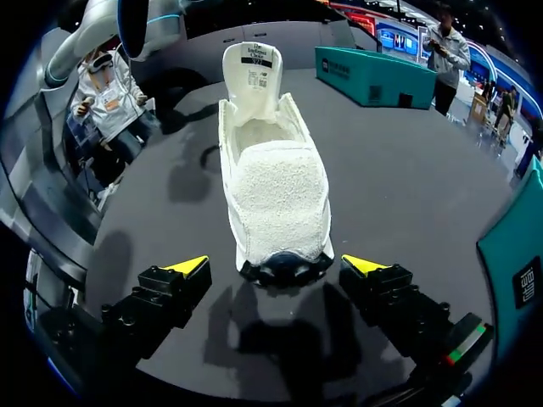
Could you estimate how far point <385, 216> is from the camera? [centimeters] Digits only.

18.0

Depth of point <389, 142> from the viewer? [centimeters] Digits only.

27.1

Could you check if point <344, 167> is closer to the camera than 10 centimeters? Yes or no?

no

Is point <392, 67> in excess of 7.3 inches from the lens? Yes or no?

yes

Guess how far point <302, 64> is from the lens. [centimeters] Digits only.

210.4

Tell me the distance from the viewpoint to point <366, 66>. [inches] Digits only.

11.8

